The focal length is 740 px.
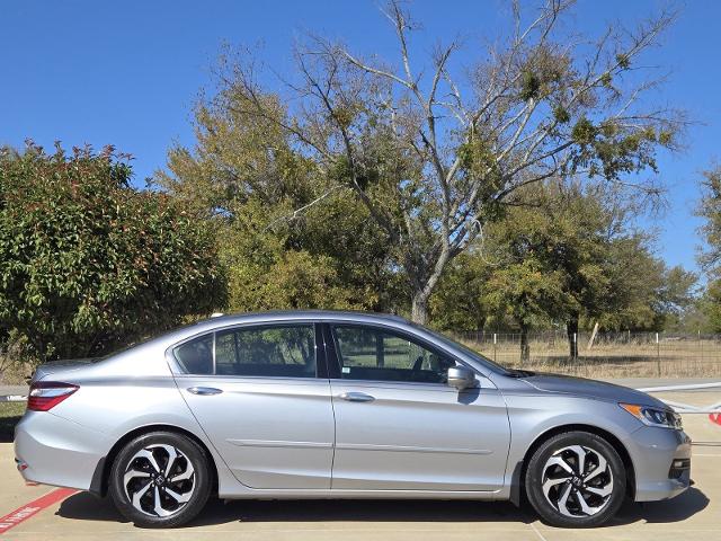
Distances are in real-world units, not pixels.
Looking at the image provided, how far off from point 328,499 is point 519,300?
1065 inches

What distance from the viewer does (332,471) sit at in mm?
5199

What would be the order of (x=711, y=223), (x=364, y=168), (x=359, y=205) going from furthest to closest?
1. (x=711, y=223)
2. (x=359, y=205)
3. (x=364, y=168)

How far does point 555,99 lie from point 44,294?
55.7 ft

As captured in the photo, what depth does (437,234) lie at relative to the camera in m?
24.3

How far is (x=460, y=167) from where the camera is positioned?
72.2 ft

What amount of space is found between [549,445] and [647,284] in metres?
42.1

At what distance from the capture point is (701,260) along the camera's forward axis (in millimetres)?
34406

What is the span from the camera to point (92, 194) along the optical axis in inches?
323

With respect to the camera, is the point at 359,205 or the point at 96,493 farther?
the point at 359,205

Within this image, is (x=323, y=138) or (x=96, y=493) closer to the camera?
(x=96, y=493)

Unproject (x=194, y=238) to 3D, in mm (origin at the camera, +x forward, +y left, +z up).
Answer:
(8641, 1931, 373)

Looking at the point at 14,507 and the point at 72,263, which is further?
the point at 72,263

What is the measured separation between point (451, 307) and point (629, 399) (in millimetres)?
27117

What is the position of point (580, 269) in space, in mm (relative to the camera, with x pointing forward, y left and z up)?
(32312, -9569, 24)

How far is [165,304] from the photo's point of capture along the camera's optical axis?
8.61 m

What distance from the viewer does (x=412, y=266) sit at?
23141 mm

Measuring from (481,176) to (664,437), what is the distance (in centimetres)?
1607

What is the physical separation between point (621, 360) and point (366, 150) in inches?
555

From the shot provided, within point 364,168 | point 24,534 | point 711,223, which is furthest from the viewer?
point 711,223

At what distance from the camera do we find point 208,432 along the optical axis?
520 centimetres

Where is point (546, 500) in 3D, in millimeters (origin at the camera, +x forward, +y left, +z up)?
(5215, -1307, -1615)

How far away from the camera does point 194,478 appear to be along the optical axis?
5203mm
